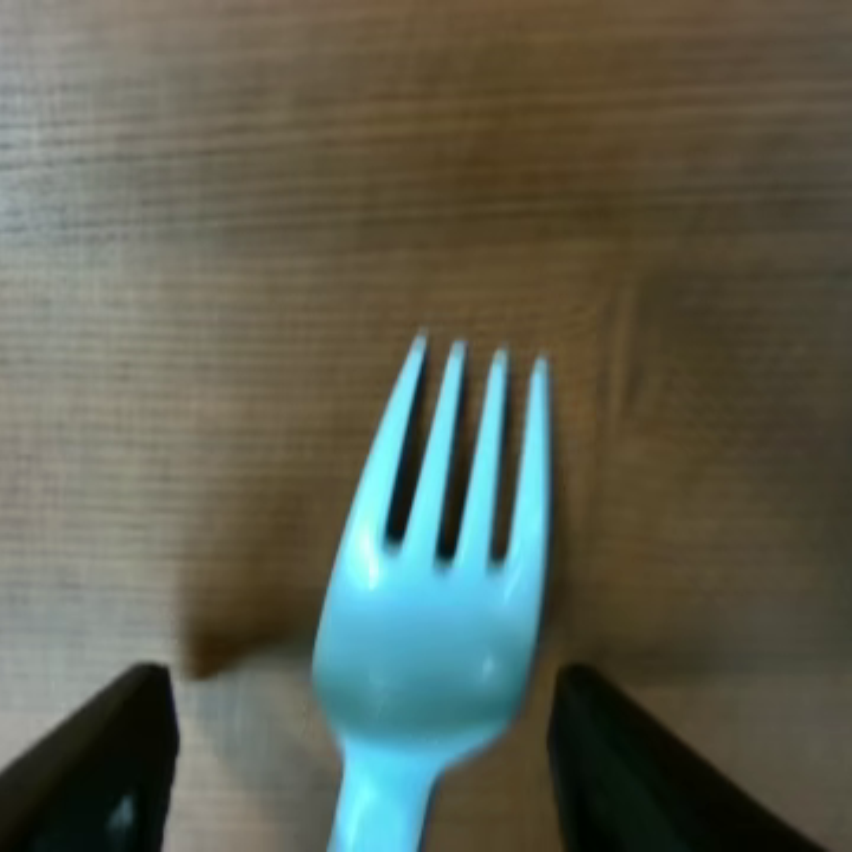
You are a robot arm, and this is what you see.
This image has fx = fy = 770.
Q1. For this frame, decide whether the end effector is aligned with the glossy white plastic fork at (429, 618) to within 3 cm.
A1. yes

